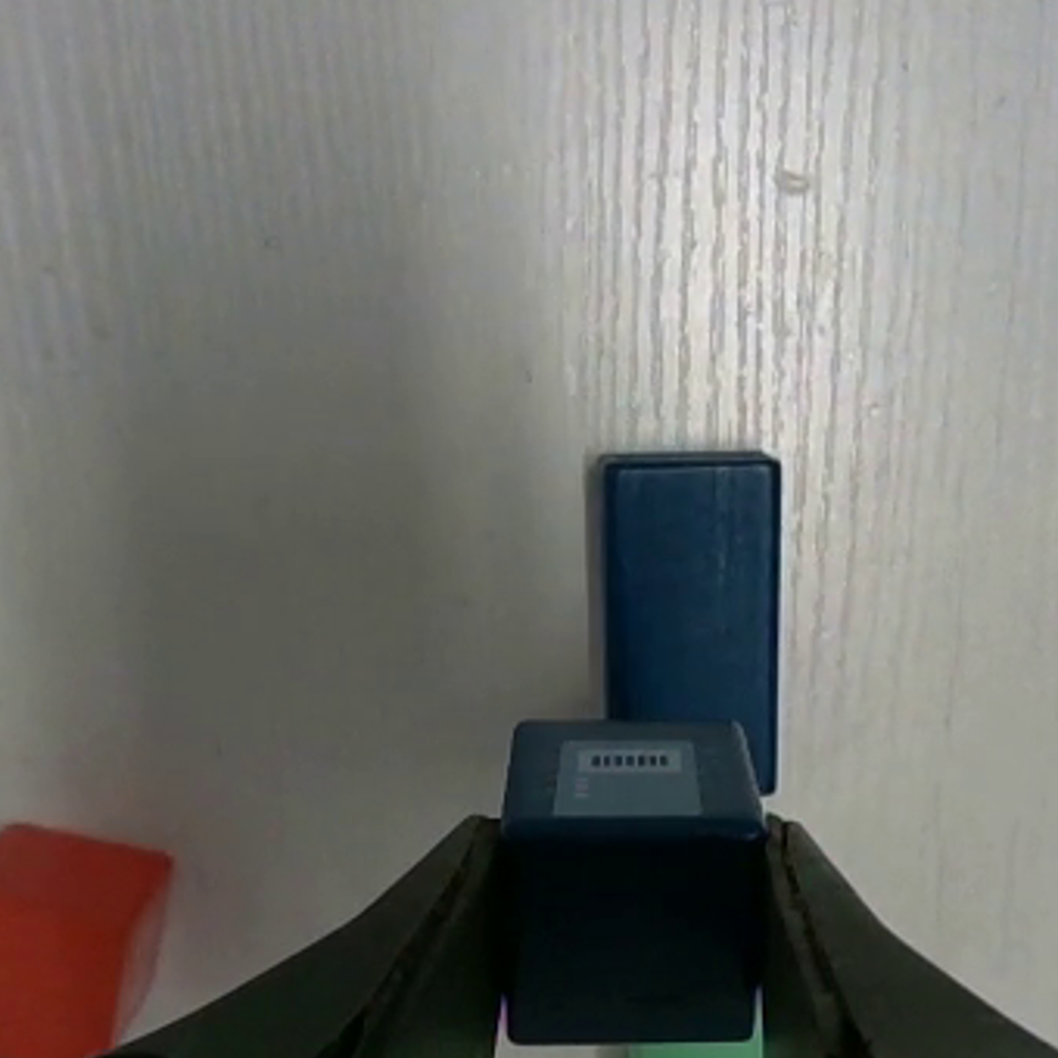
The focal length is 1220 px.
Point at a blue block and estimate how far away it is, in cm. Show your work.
Pixel: (692, 521)
Endpoints: (605, 622), (779, 622)
Span in the image = 779 − 605 = 174 px
Real span ≈ 3.0 cm
Depth = focal length × real span / span in the image = 1220 × 3.0 / 174 = 21.0 cm
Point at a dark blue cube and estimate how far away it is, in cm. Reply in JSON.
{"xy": [636, 832], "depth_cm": 13.6}
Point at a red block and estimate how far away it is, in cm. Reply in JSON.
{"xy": [48, 925], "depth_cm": 19.4}
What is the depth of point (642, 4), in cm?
19.0
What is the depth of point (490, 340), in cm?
20.3
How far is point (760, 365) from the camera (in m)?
0.210
